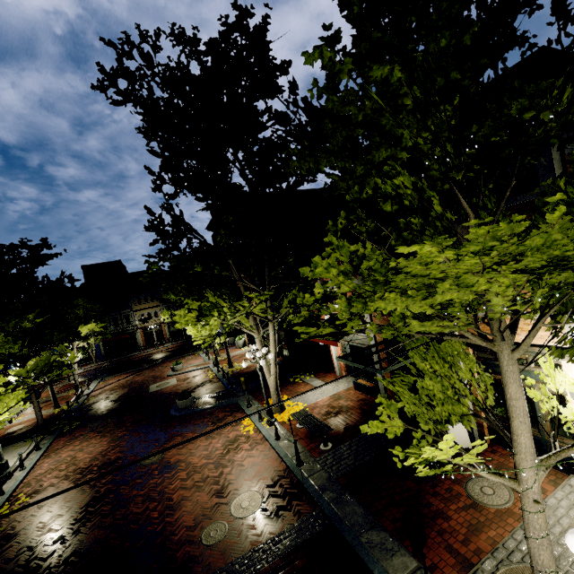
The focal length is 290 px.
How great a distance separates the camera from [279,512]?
26.6 ft

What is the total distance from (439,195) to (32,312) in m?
22.3

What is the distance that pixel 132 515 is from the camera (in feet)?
30.3

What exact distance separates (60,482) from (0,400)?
4322mm

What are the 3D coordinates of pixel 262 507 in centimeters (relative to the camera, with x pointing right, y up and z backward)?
(-72, -647, -843)

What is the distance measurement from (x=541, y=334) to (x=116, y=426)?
2017 cm

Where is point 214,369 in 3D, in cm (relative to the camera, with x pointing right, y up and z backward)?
(-607, -690, -2414)

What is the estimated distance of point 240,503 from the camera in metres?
8.73

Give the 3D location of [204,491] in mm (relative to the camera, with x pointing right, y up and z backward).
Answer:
(-2780, -6867, -9617)

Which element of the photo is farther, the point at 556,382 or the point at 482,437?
the point at 482,437

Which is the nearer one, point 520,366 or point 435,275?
point 435,275

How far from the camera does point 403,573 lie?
5.77 metres

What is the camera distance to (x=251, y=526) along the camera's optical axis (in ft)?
25.7

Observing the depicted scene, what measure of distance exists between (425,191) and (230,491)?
33.9 ft

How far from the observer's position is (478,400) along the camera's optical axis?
5.52m

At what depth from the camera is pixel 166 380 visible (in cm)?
2425

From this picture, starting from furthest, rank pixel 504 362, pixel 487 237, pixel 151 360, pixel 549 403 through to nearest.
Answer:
1. pixel 151 360
2. pixel 549 403
3. pixel 504 362
4. pixel 487 237

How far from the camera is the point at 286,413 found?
44.4ft

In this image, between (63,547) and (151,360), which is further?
(151,360)

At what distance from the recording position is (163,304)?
42812 mm

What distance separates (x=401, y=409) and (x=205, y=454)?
8.29 metres

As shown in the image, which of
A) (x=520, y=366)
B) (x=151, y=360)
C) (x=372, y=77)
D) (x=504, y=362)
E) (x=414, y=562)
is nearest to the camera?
(x=372, y=77)

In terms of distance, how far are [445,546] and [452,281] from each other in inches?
252
